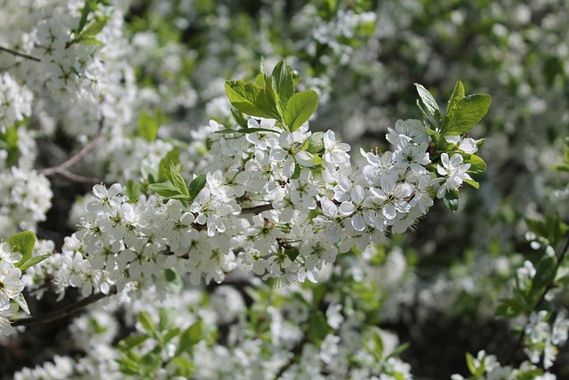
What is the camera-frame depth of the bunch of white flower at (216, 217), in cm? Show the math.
Edges: (83, 211), (471, 180)
Physical span across the view ≈ 21.5 cm
Span in the image = √((471 - 83)² + (211 - 180)²) = 389 px
Focal length ≈ 2150 px
Depth = focal length × physical span / span in the image = 2150 × 21.5 / 389 = 118.8 cm
